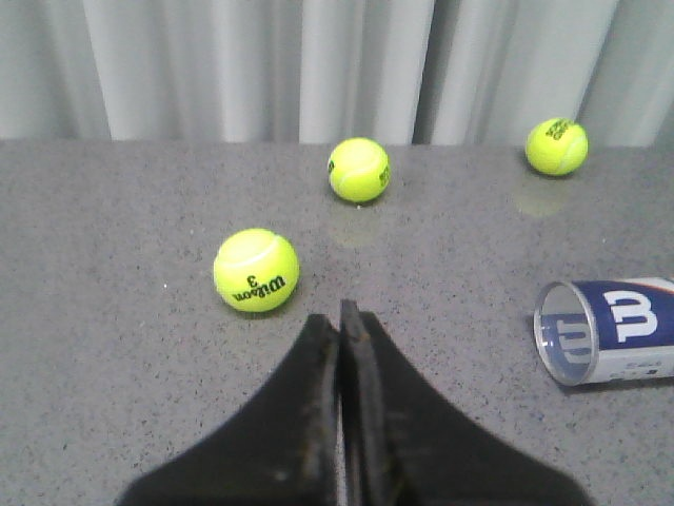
1. If someone pokes the right side of the Wilson tennis ball at (359, 171) from the camera's perspective, does it slide closer or farther with respect to the yellow ball at (256, 266)?
closer
2. If you average the pixel positions of the yellow ball at (256, 266) and the Wilson tennis ball at (359, 171), is the result to the left or right of the Wilson tennis ball at (359, 171)?
left
